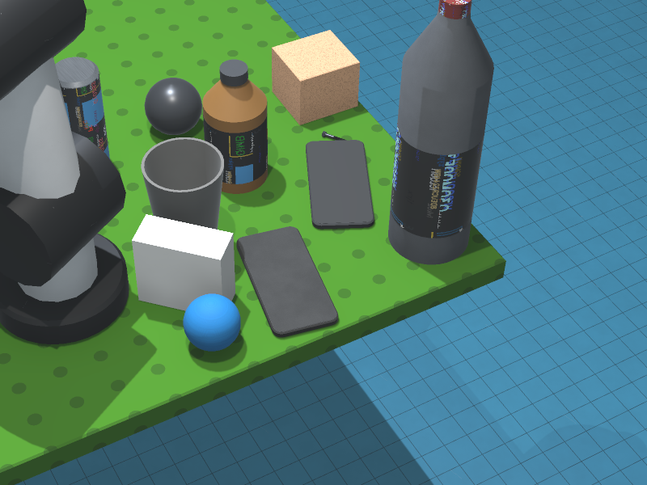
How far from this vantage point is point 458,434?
219.1 centimetres

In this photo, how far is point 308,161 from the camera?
1.460 m

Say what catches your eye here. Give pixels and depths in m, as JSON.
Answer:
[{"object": "cup", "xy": [184, 173], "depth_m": 1.346}, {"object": "phone", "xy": [286, 281], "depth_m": 1.326}]

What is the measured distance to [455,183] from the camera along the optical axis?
4.199ft

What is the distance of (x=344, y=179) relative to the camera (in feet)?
4.724

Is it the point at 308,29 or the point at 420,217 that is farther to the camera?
the point at 308,29

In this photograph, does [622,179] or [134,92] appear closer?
[134,92]

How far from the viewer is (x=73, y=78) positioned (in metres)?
1.355

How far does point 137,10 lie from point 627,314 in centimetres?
117.4

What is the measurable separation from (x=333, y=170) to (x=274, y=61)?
0.168 m

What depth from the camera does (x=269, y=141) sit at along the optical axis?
1.496 meters

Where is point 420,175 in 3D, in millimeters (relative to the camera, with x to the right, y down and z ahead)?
(98, -67, 1275)

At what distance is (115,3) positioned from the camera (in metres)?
1.685

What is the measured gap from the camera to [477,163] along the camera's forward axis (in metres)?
1.287

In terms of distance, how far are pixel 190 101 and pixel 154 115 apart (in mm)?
44

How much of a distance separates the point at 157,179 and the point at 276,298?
177mm

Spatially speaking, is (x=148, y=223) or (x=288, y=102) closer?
(x=148, y=223)

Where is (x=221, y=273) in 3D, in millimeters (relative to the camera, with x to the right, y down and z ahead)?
(-100, 31, 1248)
